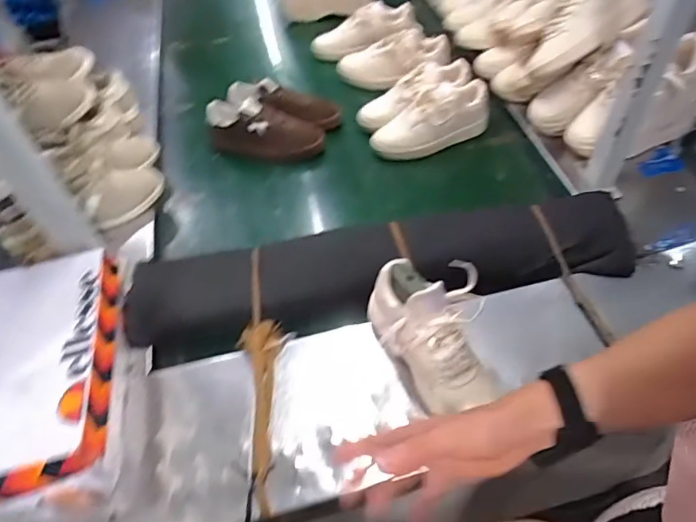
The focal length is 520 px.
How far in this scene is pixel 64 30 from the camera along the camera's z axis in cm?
216.3

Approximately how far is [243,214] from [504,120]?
23.76 inches

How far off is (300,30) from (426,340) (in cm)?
120.5

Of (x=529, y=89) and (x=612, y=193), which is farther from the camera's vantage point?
(x=529, y=89)

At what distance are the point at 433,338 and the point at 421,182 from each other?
18.88 inches

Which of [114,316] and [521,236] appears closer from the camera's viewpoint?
[114,316]

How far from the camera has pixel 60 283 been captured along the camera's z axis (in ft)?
2.455

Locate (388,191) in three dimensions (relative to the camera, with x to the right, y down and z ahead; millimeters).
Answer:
(84, -143, 1070)

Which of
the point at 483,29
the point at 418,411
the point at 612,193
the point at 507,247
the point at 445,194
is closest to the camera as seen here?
the point at 418,411

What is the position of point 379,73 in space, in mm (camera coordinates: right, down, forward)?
(77, -447, 1244)

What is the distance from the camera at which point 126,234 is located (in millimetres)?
983

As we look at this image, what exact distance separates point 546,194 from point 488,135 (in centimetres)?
18.5

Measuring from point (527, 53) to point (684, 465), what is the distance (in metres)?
0.998

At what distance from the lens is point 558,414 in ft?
1.375

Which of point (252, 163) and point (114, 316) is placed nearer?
point (114, 316)

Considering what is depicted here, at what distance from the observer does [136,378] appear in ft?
2.545

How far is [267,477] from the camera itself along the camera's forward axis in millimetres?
664

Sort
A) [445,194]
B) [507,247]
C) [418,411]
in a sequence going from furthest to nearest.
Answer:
[445,194] > [507,247] > [418,411]

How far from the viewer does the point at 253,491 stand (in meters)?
0.655

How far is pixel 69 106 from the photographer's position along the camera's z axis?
3.462 ft

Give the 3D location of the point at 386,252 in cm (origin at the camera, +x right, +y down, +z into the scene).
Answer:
(6.5, -1.4, 87.6)

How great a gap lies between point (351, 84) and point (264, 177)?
35.8 centimetres

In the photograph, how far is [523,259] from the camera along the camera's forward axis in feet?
2.749
